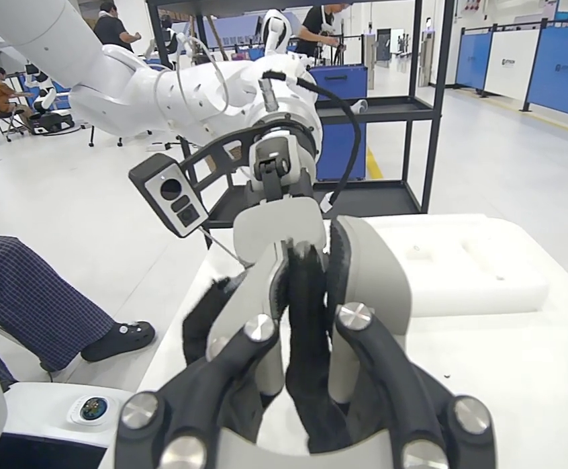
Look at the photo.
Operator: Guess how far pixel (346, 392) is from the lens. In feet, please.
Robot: Around 0.3 ft
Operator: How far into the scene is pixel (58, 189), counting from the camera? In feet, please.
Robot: Around 7.9 ft
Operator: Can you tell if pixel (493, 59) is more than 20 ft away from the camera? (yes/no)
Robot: No
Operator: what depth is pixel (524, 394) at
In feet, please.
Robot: Around 1.0 ft
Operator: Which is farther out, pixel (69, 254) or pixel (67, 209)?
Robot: Pixel (67, 209)
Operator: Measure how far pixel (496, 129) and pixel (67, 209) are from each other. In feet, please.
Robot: Around 12.6 ft
